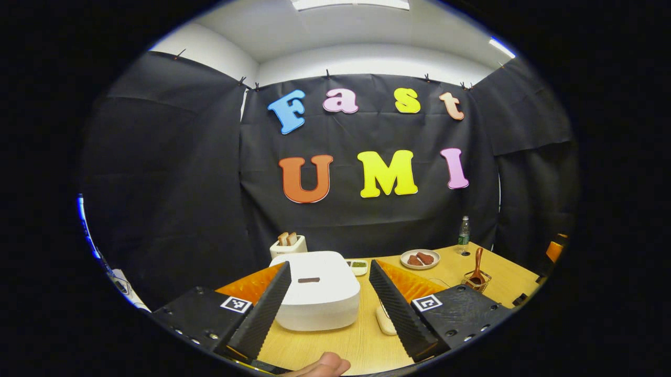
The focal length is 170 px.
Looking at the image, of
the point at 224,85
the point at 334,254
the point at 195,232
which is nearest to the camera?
the point at 334,254

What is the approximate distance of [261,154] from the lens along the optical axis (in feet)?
2.981

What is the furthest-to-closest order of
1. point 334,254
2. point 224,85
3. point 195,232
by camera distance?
point 224,85
point 195,232
point 334,254

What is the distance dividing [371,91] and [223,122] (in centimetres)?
95.9

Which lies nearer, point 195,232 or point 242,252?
point 195,232

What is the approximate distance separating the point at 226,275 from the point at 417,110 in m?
1.600

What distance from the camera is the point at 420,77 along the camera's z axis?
87.4 cm

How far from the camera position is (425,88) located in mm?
850

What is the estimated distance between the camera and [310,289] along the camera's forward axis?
29.8cm

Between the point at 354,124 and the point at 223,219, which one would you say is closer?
the point at 223,219

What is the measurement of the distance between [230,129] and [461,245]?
143.7 cm

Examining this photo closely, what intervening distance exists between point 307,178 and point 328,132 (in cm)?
32.6

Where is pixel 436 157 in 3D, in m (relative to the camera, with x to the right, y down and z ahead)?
(0.605, -0.228, 0.844)

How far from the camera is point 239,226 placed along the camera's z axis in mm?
826

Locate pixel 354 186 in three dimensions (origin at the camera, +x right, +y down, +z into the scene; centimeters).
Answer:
(10.3, -2.8, 90.0)

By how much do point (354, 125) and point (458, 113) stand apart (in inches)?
30.02

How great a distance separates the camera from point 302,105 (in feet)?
3.049

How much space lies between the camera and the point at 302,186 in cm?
90.8

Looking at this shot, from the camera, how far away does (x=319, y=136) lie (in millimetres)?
921

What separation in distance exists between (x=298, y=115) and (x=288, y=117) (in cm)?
6.2

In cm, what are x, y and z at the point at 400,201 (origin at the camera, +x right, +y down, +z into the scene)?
(36.1, 6.4, 87.8)

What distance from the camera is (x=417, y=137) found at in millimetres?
877

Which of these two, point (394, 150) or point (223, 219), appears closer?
point (223, 219)
